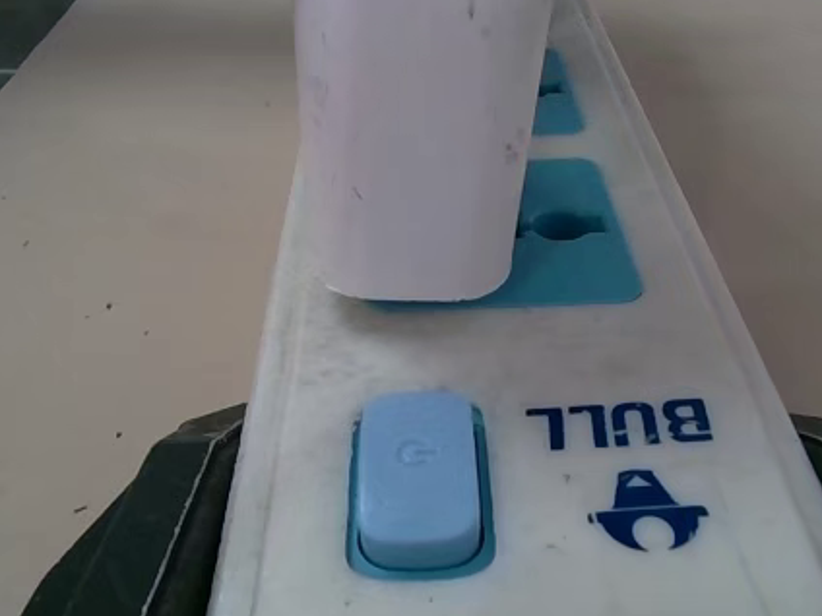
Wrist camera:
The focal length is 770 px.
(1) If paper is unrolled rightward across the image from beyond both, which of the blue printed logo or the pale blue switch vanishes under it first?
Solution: the pale blue switch
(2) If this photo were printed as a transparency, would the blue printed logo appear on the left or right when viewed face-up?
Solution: right
